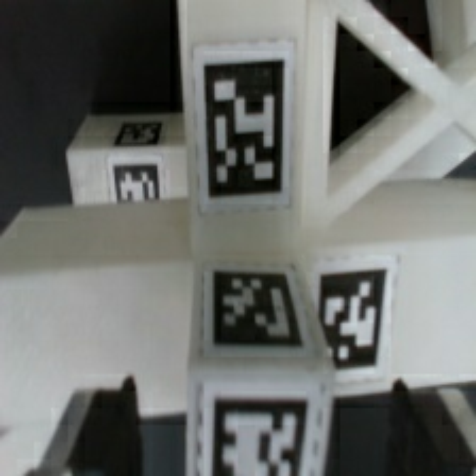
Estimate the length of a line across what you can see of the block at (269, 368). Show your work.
True size ≈ 3.0 cm
Edges: (190, 368), (330, 368)
Apparent size = 330 - 190 = 140 px
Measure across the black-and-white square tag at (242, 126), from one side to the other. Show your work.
True size ≈ 2.4 cm
Edges: (198, 126), (290, 126)
Apparent size = 290 - 198 = 92 px
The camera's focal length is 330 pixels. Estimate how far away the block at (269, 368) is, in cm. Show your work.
Distance from the camera = focal length × true size / apparent size = 330 × 3.0 / 140 = 7.1 cm
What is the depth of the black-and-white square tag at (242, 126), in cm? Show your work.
Distance from the camera = focal length × true size / apparent size = 330 × 2.4 / 92 = 8.6 cm
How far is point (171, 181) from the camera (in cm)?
16.9
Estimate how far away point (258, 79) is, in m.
0.086
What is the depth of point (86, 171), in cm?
16.6
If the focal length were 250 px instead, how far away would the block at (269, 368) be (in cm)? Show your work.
Distance from the camera = focal length × true size / apparent size = 250 × 3.0 / 140 = 5.4 cm
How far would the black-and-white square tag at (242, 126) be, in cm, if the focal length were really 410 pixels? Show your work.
Distance from the camera = focal length × true size / apparent size = 410 × 2.4 / 92 = 10.7 cm
